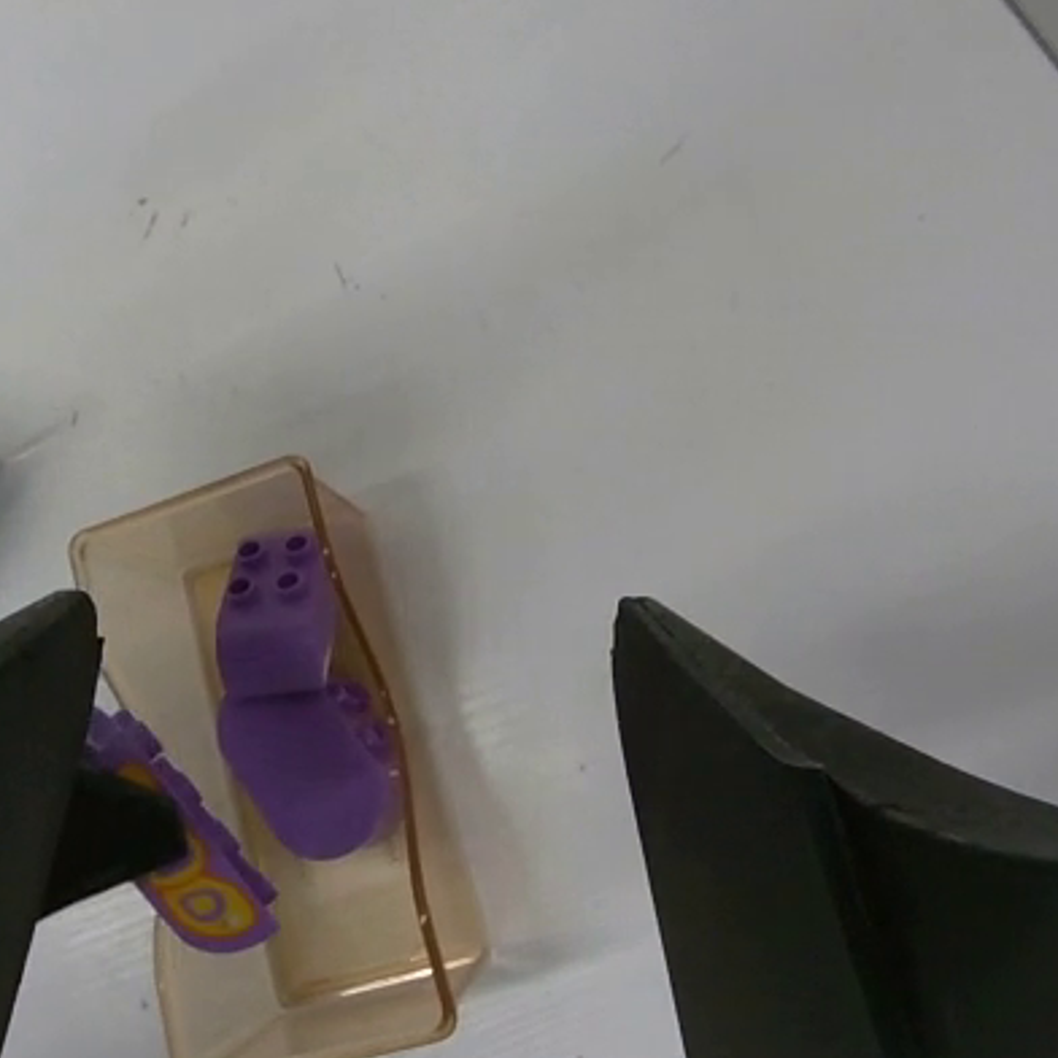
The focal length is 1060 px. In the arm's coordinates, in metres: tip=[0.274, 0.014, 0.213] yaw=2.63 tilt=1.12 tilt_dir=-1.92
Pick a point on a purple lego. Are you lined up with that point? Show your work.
Purple lego: at (279, 603)
Where the gripper would land if lowered straight down: (574, 683)
Gap right in the picture ≈ -0.082 m
Gap up in the picture ≈ 0.023 m
Picture right, in the arm's axes = (cos(yaw), sin(yaw)) = (cos(2.63), sin(2.63)) = (-0.872, 0.490)
Picture up, in the arm's axes = (-sin(yaw), cos(yaw)) = (-0.490, -0.872)
Move = gap right * picture right + gap up * picture up = -0.082 * (-0.872, 0.490) + 0.023 * (-0.490, -0.872) = (0.060, -0.060) m
Target = tip + move = (0.274, 0.014) + (0.060, -0.060) = (0.334, -0.046) m
Distance to move = sqrt(0.060^2 + (-0.060)^2) = 0.085 m
Lined up (within 0.02 m)? 0.085 >= 0.02, so no
